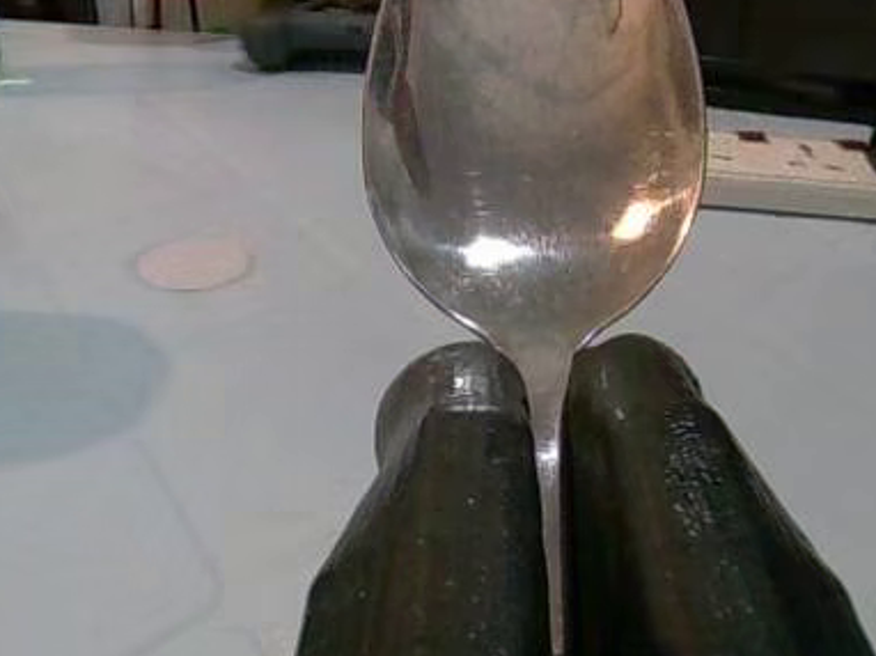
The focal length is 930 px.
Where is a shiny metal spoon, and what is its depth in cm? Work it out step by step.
Position in the image: (533, 99)
Edges: (386, 240), (682, 240)
Span in pixels = 682 − 386 = 296 px
Physical span ≈ 3.7 cm
Depth = focal length × physical span ÷ span in pixels = 930 × 3.7 ÷ 296 = 11.6 cm
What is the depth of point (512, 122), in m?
0.113
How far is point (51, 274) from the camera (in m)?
0.364
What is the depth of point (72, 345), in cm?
32.2
